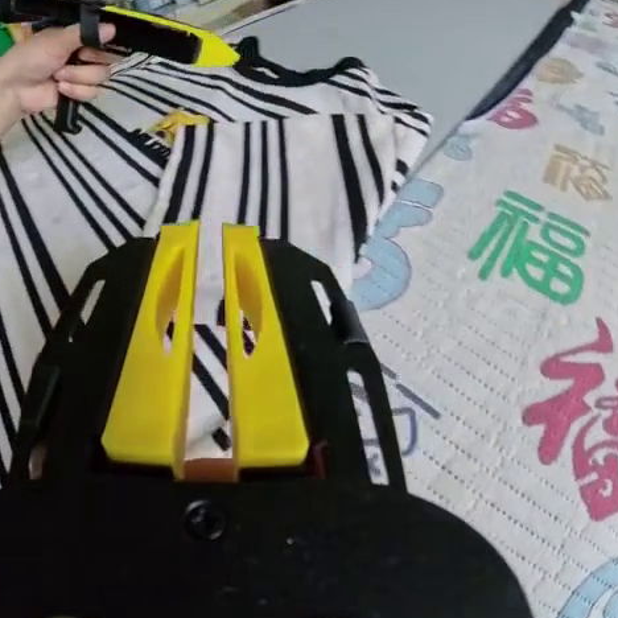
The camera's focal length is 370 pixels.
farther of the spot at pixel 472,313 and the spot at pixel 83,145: the spot at pixel 83,145
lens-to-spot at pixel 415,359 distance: 0.244 m
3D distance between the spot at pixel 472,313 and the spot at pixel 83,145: 0.448 m
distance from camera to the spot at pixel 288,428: 0.069 m
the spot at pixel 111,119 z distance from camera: 0.388 m
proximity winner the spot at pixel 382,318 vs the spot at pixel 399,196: the spot at pixel 382,318
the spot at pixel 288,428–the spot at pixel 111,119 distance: 0.484 m
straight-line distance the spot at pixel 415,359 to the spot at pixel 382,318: 0.036 m
